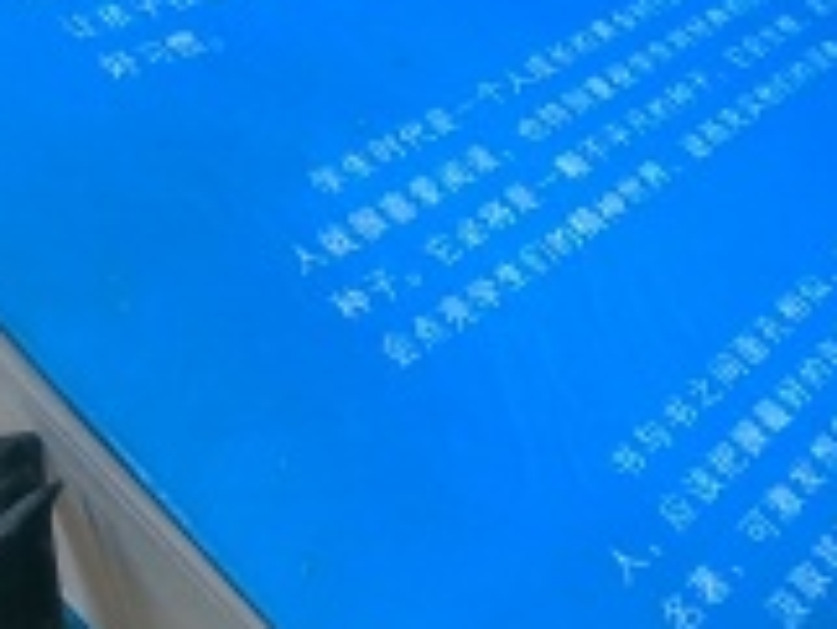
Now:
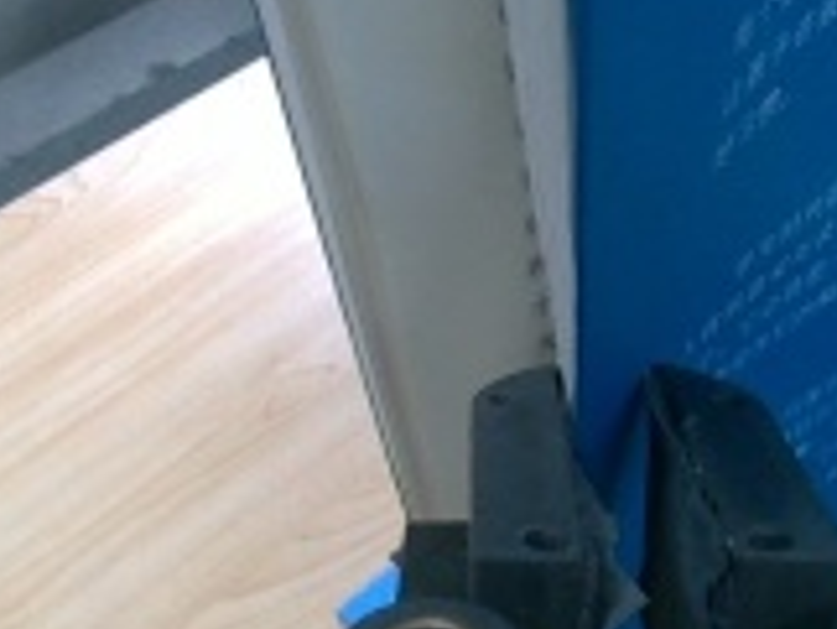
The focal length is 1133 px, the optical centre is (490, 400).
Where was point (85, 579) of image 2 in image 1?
out of view
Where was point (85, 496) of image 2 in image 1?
out of view
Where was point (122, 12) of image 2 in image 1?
out of view
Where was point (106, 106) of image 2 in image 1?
out of view
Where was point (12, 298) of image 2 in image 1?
out of view
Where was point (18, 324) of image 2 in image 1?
out of view
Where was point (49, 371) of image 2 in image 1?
out of view
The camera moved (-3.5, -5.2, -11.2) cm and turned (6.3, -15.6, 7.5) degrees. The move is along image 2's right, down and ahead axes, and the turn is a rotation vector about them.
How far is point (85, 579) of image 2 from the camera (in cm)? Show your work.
Same point in image 1: out of view, so can't triangulate
Depth ≈ 36.5 cm
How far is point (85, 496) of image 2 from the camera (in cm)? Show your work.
Same point in image 1: out of view, so can't triangulate
Depth ≈ 38.7 cm
